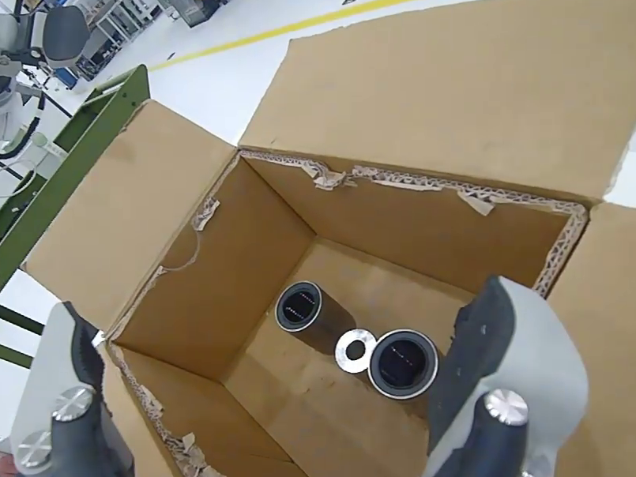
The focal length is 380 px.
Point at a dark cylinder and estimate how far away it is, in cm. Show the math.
Pixel: (401, 365)
Endpoints: (396, 400), (410, 329)
Apparent size = √((410 - 396)² + (400 - 329)²) = 72 px
Actual size ≈ 5.1 cm
Distance = focal length · actual size / apparent size = 380 · 5.1 / 72 = 26.9 cm
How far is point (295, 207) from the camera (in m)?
0.416
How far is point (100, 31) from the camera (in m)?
4.205
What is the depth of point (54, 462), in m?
0.070
